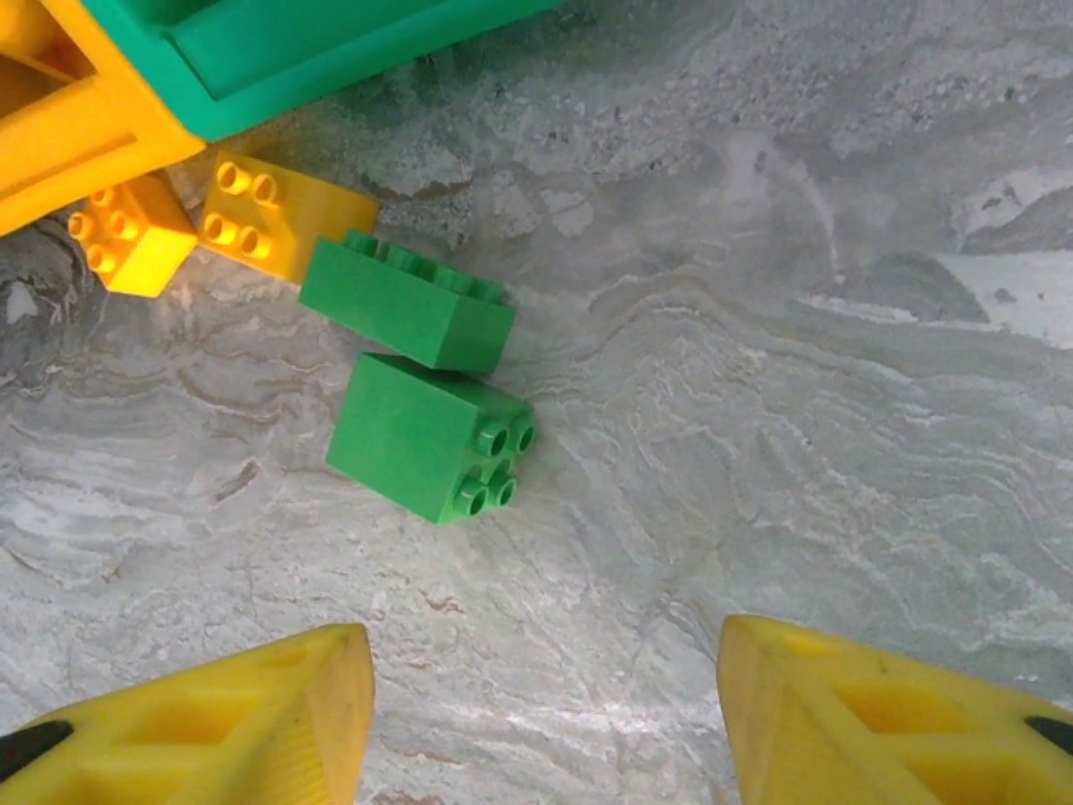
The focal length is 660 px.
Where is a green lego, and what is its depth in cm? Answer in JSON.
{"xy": [433, 440], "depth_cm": 16.0}
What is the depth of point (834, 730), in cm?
6.1
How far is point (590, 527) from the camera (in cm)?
17.7
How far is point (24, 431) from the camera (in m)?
0.282
